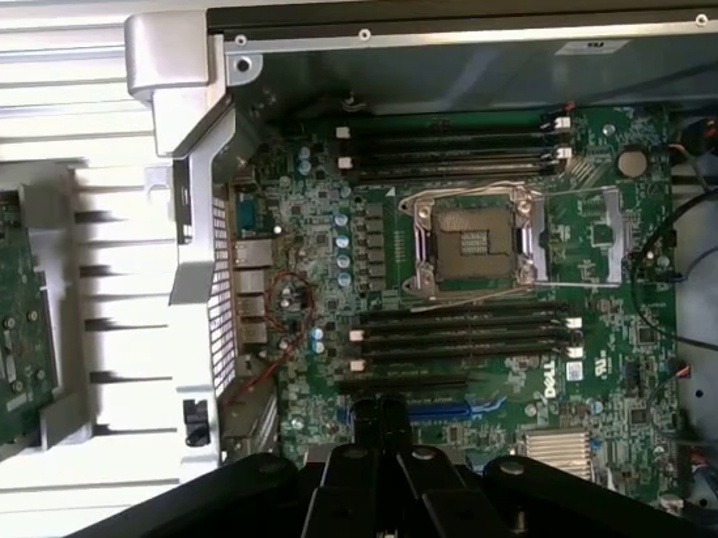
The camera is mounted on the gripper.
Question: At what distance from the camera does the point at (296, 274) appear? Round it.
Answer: 35 cm.

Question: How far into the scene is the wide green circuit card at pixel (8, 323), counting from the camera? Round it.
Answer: 31 cm.

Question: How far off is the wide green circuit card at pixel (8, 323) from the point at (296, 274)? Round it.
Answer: 18 cm.

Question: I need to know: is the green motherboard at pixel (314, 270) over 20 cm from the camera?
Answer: Yes.

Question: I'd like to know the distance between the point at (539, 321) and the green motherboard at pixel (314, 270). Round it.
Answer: 16 cm.

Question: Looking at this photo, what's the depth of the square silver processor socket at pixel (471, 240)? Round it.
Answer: 36 cm.

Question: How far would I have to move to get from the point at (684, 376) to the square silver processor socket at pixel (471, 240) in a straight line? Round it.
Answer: 17 cm.

